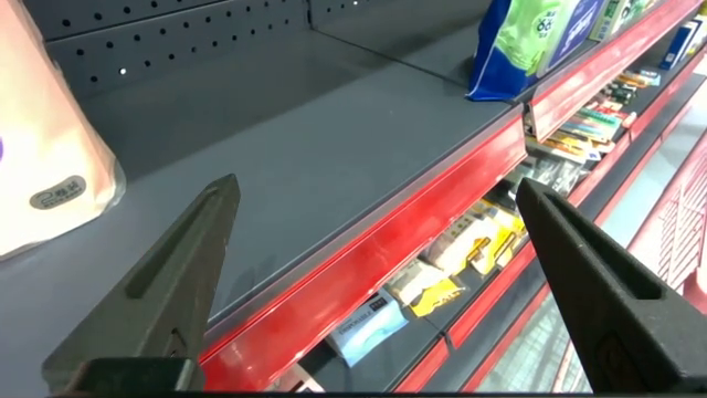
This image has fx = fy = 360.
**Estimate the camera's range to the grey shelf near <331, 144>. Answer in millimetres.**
About 287 mm.

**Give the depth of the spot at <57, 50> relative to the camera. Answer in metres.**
Depth: 0.319 m.

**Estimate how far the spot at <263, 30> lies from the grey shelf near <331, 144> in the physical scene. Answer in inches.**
I get 9.9 in.

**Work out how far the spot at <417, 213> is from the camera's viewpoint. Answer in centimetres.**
Maybe 25.1 cm.

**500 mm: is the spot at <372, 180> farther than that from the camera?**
nope

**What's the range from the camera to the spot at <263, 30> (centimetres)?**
Estimated at 45.0 cm.

